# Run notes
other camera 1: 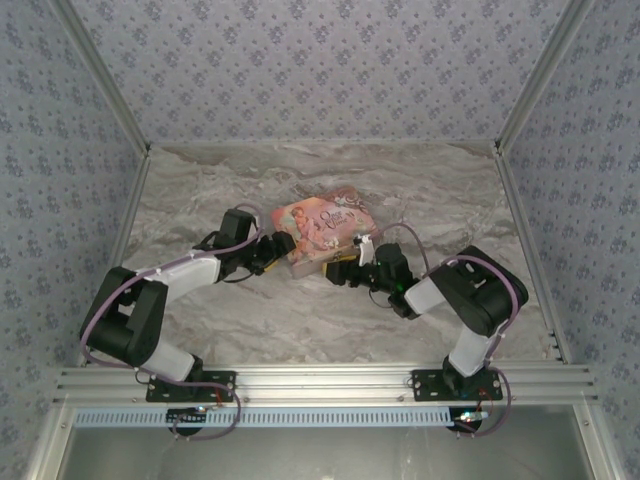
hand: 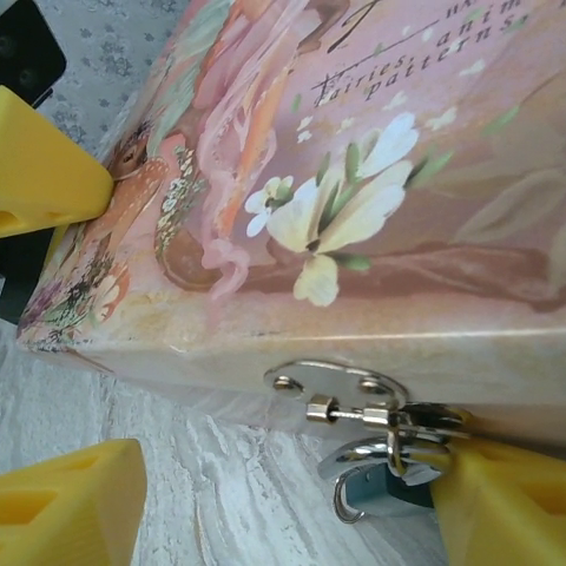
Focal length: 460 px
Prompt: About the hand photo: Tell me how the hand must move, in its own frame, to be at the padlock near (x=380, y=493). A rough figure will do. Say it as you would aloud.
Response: Right two centimetres, down two centimetres, forward zero centimetres.

